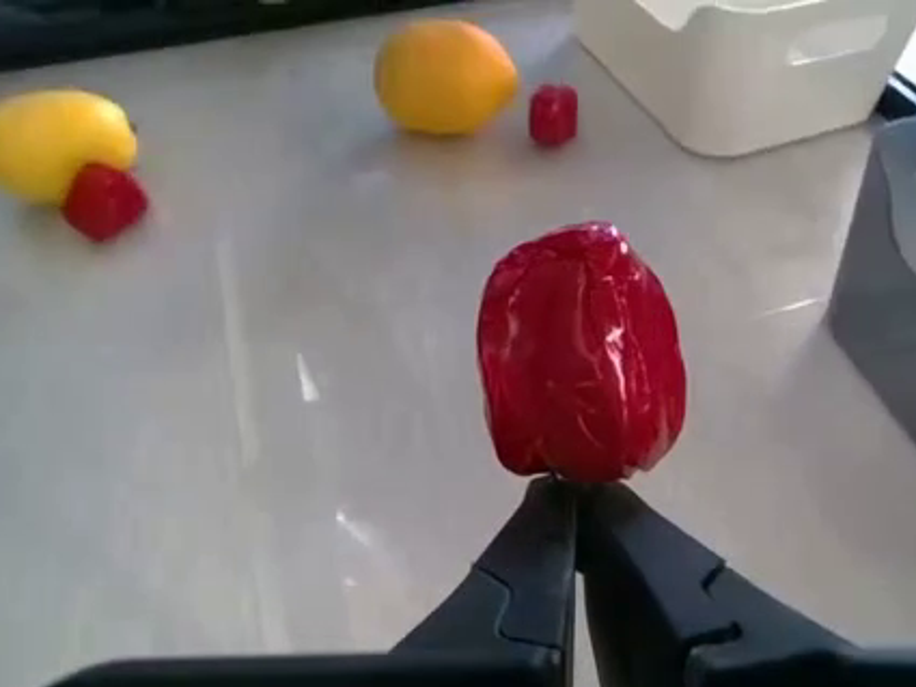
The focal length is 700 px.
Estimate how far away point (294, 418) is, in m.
0.27
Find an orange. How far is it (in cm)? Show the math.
Location: (447, 76)
Opposite edges: (376, 76), (518, 76)
Apparent size = 518 − 376 = 142 px
True size ≈ 7.5 cm
Distance = focal length × true size / apparent size = 700 × 7.5 / 142 = 37.0 cm
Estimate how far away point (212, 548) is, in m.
0.24
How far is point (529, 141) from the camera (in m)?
0.39
